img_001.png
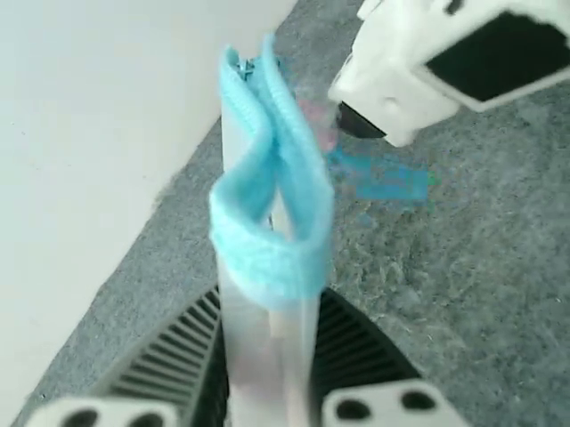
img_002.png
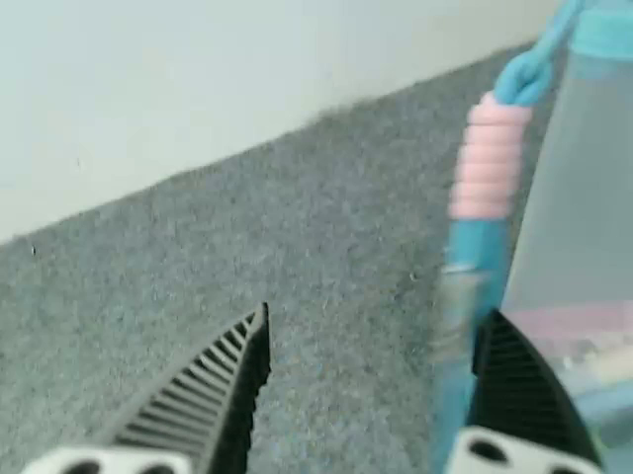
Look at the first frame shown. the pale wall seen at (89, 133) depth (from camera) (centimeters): 49.0
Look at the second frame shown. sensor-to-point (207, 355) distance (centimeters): 10.1
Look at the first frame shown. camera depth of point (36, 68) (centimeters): 42.2
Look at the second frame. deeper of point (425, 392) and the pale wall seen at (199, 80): pale wall seen at (199, 80)
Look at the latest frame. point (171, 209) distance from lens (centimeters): 35.6
